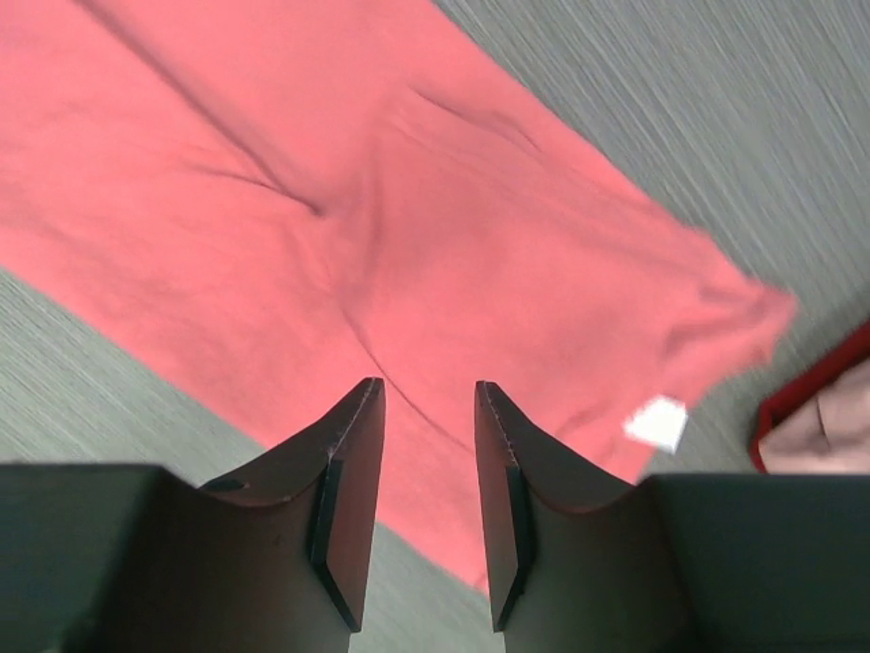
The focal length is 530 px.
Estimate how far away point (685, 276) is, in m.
0.31
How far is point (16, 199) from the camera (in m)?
0.25
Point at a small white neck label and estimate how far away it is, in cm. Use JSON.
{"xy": [657, 423], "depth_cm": 32.9}
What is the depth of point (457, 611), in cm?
33.1
